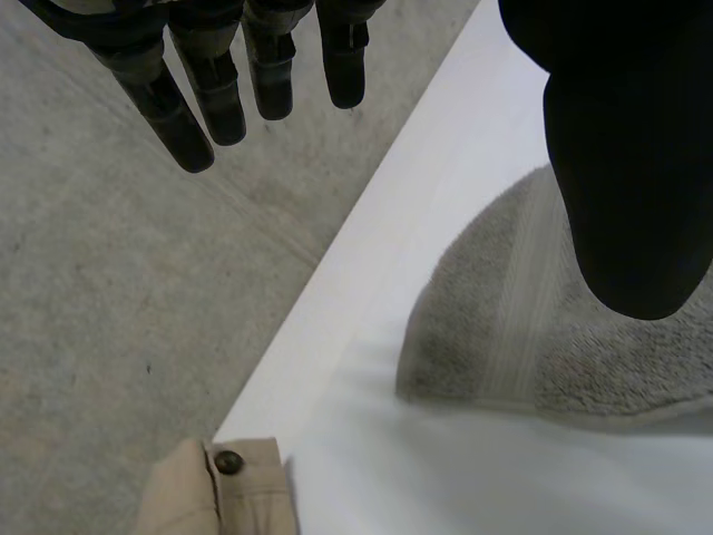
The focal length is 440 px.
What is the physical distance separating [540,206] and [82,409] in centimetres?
44.2

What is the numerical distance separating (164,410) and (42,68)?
36.0cm

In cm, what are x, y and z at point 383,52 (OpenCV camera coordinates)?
(3.9, -32.8, 65.5)

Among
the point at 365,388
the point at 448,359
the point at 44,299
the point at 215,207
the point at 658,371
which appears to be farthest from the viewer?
the point at 215,207

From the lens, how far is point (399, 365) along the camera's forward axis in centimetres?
29.3

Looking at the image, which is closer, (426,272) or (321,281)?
(426,272)

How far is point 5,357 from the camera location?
0.389 m

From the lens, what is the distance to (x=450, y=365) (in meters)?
0.256

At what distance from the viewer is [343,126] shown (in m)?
0.606

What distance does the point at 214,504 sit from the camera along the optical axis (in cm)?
21.7

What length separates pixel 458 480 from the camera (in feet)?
0.701

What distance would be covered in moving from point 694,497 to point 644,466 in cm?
1.7

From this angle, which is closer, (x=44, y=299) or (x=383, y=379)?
(x=383, y=379)

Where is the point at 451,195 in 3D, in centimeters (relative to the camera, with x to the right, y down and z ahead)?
(8.6, -6.9, 40.1)

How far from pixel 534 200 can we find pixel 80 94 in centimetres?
44.3

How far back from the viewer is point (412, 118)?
0.649 metres

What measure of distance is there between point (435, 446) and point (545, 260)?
0.395 ft

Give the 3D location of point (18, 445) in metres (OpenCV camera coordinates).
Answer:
(-0.305, 0.157, 0.390)

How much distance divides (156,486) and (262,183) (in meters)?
0.381

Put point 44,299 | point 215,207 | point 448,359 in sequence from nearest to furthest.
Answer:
point 448,359 < point 44,299 < point 215,207

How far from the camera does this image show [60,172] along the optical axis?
422mm

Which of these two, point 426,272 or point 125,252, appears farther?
point 125,252

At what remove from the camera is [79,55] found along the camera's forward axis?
0.438 m
